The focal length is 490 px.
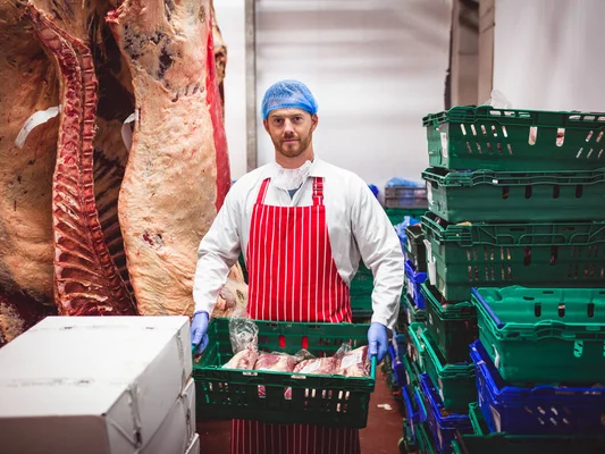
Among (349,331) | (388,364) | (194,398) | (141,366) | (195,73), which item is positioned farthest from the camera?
(388,364)

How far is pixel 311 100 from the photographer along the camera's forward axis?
7.57ft

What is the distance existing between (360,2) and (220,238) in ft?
17.1

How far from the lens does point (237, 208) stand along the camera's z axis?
7.93 feet

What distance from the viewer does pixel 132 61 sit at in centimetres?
254

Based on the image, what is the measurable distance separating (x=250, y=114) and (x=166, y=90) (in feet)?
13.8

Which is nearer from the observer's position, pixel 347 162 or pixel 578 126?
pixel 578 126

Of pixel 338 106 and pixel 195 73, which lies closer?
pixel 195 73

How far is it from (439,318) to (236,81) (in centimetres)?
522

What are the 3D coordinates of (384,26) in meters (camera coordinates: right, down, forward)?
(1.09, -2.66, 6.54)

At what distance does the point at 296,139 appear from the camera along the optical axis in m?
2.29

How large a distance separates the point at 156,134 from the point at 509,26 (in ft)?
12.1

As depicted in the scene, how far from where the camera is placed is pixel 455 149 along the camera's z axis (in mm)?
2180

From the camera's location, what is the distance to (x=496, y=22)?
16.8 feet

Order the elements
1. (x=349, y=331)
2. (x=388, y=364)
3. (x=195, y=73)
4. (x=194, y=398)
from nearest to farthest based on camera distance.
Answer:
(x=194, y=398) < (x=349, y=331) < (x=195, y=73) < (x=388, y=364)

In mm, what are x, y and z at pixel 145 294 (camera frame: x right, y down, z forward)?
(-806, 348, 2544)

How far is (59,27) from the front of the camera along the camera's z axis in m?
2.40

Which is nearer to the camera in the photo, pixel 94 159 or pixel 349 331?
pixel 349 331

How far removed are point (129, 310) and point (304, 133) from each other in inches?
57.7

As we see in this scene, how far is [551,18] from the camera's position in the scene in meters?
3.49

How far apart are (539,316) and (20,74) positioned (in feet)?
9.57

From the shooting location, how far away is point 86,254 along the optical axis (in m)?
2.58

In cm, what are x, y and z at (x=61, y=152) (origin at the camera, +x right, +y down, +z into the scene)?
(-122, -38, 250)
